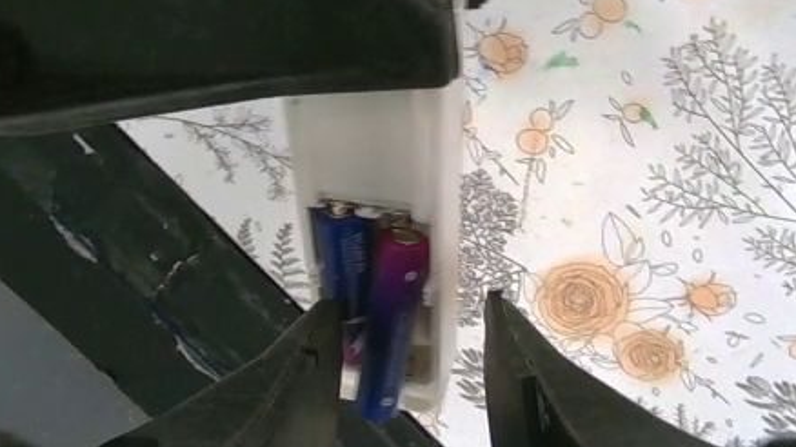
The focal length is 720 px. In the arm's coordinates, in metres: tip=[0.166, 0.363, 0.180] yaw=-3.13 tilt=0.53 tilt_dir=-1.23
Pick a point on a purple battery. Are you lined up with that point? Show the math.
Purple battery: pixel (402, 251)
Going straight down, the gripper lands at: (413, 314)
Gap right in the image ≈ -0.001 m
Gap up in the image ≈ 0.018 m
Image right, in the arm's axes = (cos(yaw), sin(yaw)) = (cos(-3.13), sin(-3.13)) = (-1.000, -0.012)
Image up, in the arm's axes = (-sin(yaw), cos(yaw)) = (0.012, -1.000)
Move = gap right × image right + gap up × image up = -0.001 × (-1.000, -0.012) + 0.018 × (0.012, -1.000) = (0.001, -0.018) m
Target = tip + move = (0.166, 0.363) + (0.001, -0.018) = (0.167, 0.345) m
Distance to move = √(0.001² + (-0.018)²) = 0.018 m
Lined up (within 0.02 m)? 0.018 < 0.02, so yes
